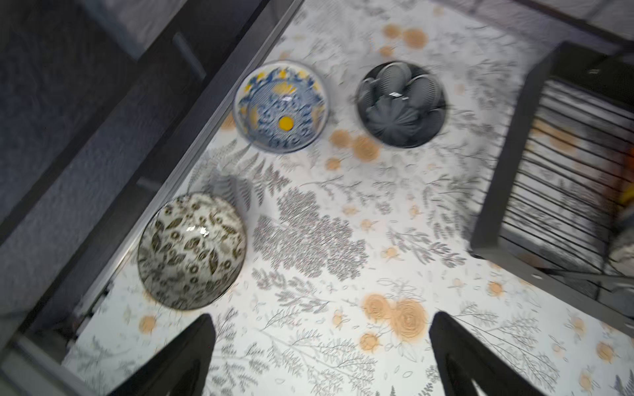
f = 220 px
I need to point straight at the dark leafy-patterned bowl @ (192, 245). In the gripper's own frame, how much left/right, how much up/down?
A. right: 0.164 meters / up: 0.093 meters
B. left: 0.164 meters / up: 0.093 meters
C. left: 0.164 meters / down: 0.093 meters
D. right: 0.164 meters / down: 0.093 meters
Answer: C
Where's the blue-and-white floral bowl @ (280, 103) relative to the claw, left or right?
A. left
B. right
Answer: A
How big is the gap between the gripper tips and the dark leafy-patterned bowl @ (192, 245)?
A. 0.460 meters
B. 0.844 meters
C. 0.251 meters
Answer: C
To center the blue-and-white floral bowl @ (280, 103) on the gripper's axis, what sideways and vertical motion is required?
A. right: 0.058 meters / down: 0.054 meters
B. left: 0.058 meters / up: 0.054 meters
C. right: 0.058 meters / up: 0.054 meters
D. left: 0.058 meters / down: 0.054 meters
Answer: B
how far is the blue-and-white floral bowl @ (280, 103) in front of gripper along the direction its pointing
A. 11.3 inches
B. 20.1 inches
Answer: A
